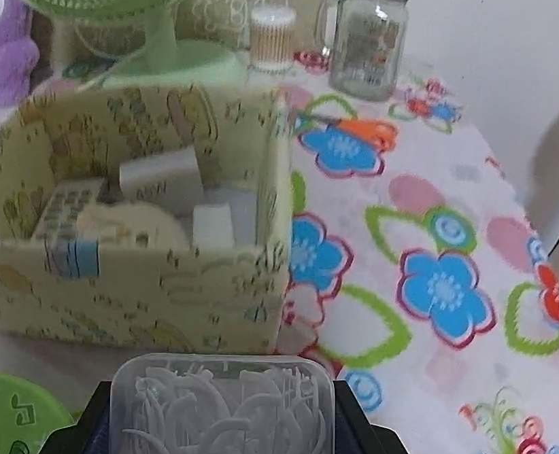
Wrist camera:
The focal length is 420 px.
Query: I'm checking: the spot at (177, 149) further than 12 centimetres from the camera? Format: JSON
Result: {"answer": true}
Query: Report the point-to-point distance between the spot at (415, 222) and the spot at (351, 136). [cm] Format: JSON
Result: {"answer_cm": 12.0}
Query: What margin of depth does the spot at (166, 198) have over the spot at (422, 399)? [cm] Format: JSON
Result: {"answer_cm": 5.7}
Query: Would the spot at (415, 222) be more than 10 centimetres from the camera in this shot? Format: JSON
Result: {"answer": true}
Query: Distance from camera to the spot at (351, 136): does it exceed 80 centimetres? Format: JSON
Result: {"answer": false}
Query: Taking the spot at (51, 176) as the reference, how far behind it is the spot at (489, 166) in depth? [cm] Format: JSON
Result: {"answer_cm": 10.5}
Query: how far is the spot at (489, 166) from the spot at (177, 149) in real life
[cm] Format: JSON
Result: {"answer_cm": 31.5}
